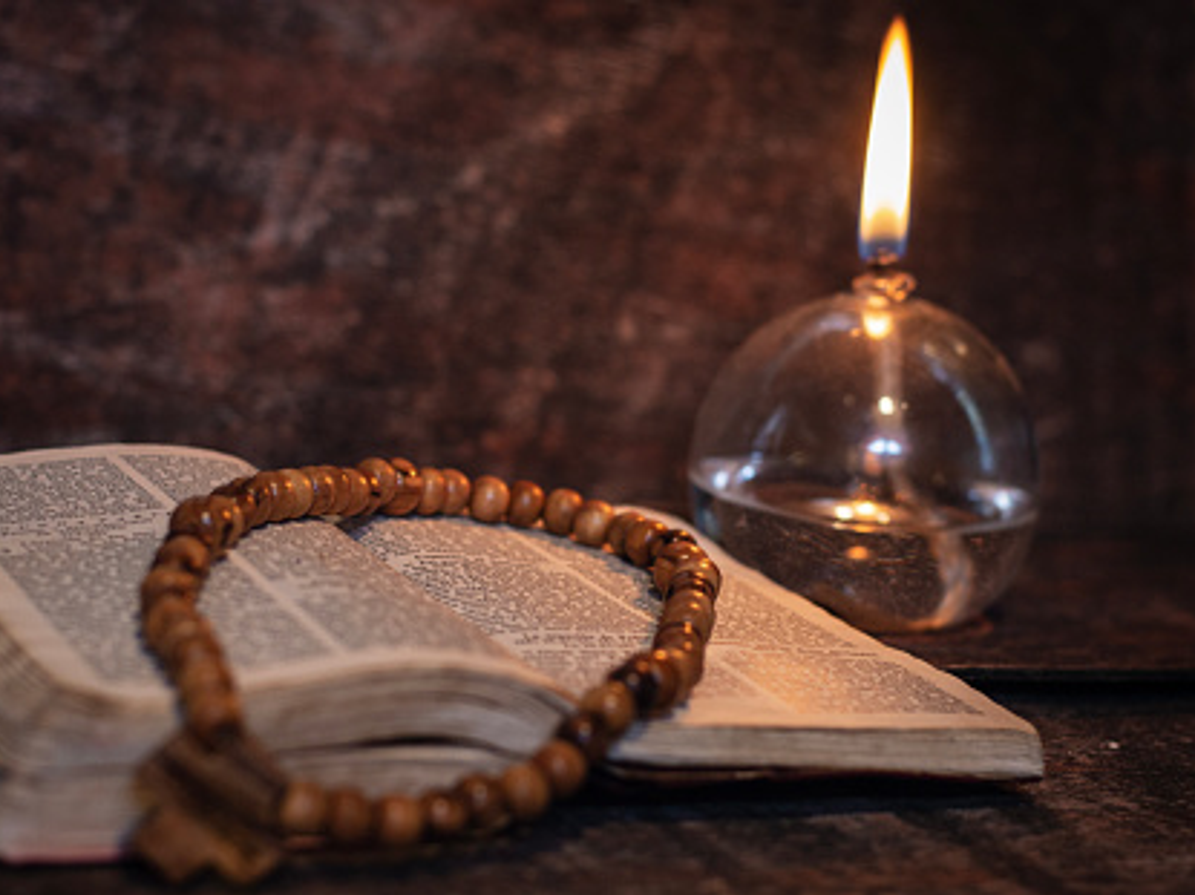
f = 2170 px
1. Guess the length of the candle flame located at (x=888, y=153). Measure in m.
0.051 m.
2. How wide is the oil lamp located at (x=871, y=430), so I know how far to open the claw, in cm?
7.1 cm.
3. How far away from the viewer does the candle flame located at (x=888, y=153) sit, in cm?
45.4 cm.
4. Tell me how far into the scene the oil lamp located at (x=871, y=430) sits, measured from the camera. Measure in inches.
17.9 in.
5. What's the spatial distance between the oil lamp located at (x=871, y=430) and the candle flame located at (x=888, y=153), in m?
0.058 m.
